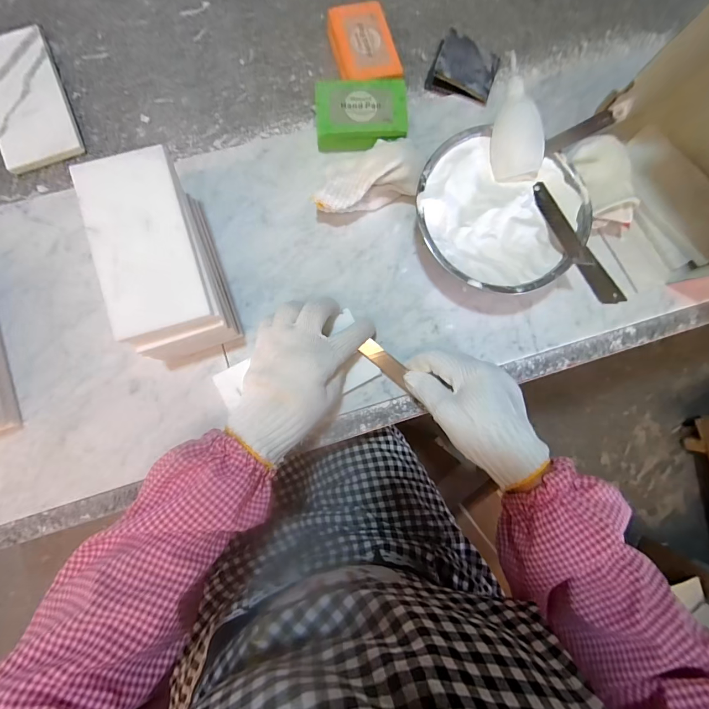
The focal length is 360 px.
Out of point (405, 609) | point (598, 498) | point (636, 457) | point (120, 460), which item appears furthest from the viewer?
point (636, 457)

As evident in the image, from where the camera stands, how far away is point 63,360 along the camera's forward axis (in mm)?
348

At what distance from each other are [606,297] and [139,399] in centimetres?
50.1

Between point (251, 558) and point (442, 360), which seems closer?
point (442, 360)

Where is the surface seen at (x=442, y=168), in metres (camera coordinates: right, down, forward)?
(0.085, -0.178, 0.341)

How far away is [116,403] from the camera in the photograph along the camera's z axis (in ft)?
1.135

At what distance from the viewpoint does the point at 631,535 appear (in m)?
1.235

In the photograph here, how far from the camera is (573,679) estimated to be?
0.628 feet

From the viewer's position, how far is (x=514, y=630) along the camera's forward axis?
22.4 centimetres

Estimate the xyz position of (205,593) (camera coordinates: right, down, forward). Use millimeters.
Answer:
(-161, 259, 386)

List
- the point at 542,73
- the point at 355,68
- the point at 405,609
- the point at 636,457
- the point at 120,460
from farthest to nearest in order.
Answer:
the point at 636,457
the point at 542,73
the point at 355,68
the point at 120,460
the point at 405,609

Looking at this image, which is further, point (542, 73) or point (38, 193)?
point (542, 73)

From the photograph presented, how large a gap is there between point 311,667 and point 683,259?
0.508 meters

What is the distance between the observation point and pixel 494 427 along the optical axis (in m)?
0.279

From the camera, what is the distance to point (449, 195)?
34.2 cm

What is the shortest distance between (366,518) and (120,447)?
0.257m

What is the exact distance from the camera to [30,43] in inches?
15.33

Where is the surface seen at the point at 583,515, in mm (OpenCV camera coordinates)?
(165, 116, 257)

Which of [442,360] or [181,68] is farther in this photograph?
[181,68]

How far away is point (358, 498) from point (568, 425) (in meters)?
1.097

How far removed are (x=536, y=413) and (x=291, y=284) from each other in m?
1.101

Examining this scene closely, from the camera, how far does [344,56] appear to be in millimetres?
383

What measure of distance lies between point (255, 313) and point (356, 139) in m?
0.209
